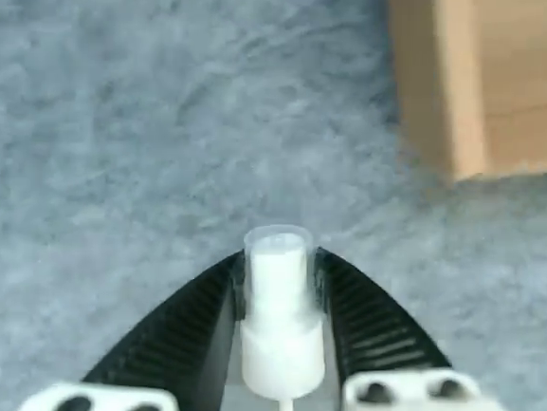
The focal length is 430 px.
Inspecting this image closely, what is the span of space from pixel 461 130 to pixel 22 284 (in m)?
0.137

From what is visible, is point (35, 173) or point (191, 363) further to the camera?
point (35, 173)

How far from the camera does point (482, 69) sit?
10.8cm

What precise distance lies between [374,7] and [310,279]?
0.241 feet

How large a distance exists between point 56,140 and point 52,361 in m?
0.080

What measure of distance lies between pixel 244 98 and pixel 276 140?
0.047 ft

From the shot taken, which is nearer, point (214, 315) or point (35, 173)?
point (214, 315)

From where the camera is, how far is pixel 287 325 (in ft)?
0.389

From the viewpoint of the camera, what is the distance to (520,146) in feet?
0.287

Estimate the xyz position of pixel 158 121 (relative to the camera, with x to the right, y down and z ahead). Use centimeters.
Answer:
(-3.2, -2.3, 11.8)

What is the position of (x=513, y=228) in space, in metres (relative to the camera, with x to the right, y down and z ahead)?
(0.069, 0.007, 0.125)

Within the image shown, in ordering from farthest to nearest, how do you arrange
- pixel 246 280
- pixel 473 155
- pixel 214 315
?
pixel 246 280 → pixel 214 315 → pixel 473 155

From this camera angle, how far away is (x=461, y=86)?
0.071 meters

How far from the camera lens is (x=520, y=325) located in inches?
5.35

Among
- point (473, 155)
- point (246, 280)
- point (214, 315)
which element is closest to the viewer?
point (473, 155)

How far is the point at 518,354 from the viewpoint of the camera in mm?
140

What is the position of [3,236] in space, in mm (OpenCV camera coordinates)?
(-84, 10, 133)

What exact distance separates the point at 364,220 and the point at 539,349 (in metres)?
0.073

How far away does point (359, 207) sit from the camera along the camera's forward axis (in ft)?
0.410

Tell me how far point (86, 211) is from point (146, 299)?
0.112ft

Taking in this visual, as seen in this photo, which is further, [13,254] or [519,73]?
[13,254]

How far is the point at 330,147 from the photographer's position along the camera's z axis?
0.389ft

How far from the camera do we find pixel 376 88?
112mm
